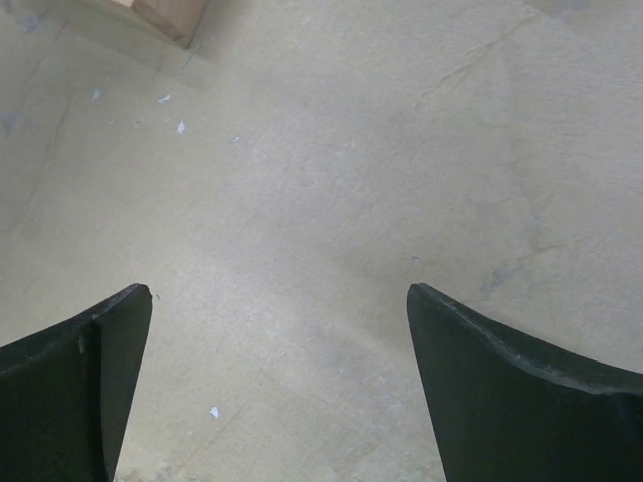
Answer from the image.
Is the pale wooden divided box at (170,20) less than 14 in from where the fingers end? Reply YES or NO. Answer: YES
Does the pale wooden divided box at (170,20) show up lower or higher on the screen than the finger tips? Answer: higher
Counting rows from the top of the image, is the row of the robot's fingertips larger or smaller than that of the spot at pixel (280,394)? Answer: smaller
